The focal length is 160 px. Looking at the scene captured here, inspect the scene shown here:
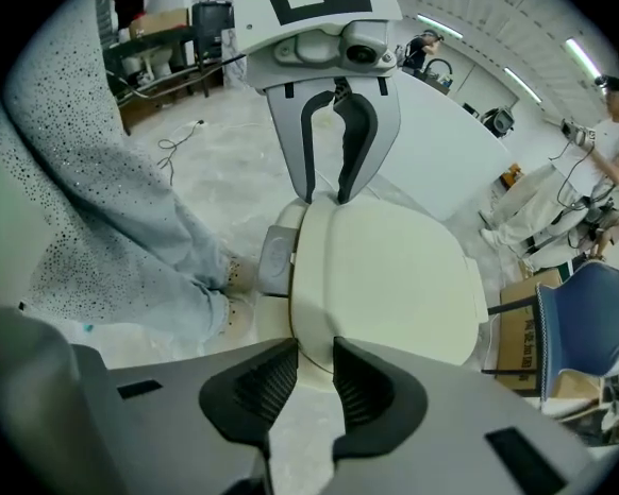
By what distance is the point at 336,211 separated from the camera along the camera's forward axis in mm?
166

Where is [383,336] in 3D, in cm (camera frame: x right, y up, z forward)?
(6.5, -7.7, 12.1)

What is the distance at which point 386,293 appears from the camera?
13.8 cm

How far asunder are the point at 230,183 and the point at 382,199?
0.79 m

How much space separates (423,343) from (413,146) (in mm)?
964

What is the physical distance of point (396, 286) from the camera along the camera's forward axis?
14.2cm

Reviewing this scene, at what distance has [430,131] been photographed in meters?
0.59

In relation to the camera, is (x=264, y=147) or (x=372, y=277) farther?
(x=264, y=147)

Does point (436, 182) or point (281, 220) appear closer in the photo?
point (281, 220)

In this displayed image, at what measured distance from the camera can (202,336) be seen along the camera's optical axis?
398 mm

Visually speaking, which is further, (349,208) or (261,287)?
(349,208)

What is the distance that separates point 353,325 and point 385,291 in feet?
0.15

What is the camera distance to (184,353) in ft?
1.25

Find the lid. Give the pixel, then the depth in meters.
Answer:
(391, 276), 0.146 meters

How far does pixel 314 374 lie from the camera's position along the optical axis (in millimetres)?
113

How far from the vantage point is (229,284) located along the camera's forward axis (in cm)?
48.2

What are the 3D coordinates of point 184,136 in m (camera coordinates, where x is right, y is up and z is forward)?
(-0.881, 0.799, 0.872)

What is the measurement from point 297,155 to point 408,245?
0.15 metres
